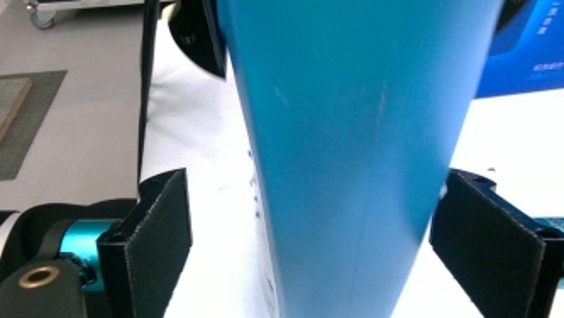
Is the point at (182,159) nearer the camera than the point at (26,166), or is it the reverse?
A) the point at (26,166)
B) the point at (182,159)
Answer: B)
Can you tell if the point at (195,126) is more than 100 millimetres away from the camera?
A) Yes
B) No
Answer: A)
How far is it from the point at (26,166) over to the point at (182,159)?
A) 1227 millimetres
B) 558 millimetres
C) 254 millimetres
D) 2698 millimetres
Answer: A)
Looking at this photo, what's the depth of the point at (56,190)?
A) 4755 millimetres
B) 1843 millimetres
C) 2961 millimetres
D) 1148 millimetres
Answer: D)
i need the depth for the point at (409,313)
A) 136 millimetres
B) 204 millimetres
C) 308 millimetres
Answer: B)
